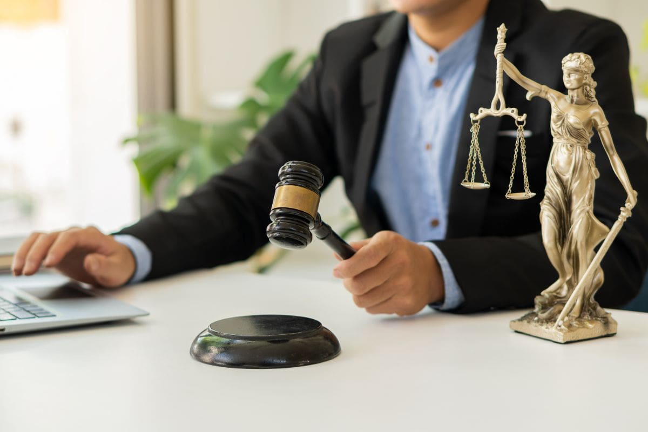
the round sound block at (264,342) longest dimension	0.107 metres
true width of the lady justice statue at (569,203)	0.089 metres
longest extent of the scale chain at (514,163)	0.053 metres
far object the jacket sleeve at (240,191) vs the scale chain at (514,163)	the jacket sleeve
